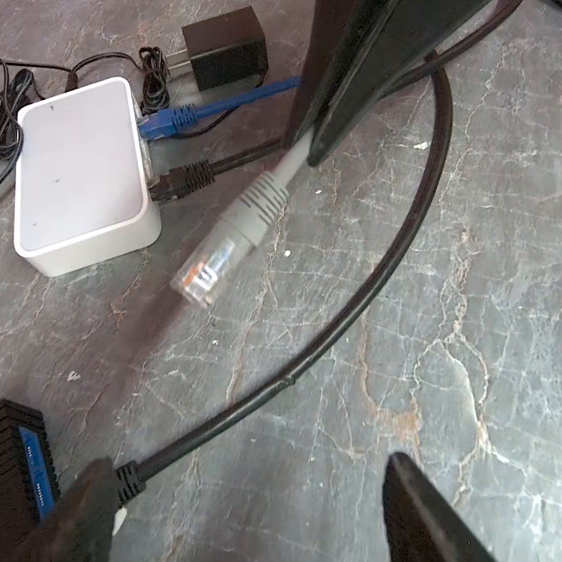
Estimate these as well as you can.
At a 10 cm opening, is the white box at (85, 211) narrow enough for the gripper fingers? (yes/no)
Yes
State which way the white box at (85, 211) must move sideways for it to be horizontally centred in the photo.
right
